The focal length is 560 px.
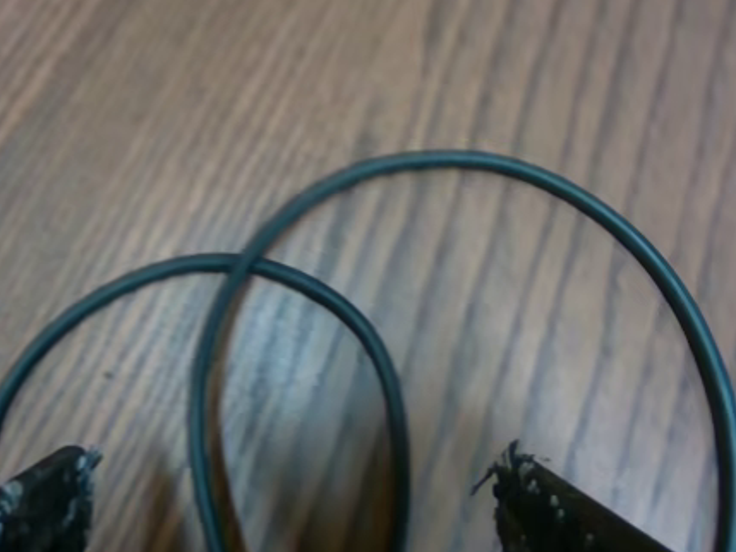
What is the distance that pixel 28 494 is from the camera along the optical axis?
0.070m

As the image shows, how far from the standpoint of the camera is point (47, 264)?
0.137 meters

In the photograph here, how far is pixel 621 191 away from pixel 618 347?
39 millimetres

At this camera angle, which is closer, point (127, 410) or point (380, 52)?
point (127, 410)

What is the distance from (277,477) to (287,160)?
0.079m

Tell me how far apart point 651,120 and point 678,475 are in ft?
0.280

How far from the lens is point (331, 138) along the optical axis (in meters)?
0.147

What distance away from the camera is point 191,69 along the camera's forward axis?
153 millimetres

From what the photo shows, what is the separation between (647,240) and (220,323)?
0.103 meters

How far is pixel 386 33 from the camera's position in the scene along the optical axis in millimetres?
156

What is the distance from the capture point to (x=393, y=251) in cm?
13.9

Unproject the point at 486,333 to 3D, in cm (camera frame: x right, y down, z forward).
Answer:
(2.7, 1.3, 13.4)

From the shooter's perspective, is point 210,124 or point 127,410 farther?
point 210,124

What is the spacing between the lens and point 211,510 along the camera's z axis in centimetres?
12.1

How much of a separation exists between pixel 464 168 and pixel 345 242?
0.117 ft

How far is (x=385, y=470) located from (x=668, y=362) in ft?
0.224

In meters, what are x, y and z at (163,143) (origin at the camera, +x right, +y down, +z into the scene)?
(-0.056, -0.036, 0.147)

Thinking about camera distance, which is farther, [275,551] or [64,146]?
[64,146]

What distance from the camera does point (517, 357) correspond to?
133mm

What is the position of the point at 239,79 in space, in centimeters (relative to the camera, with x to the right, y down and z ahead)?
(-3.6, -5.4, 15.2)

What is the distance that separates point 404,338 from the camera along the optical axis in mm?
133
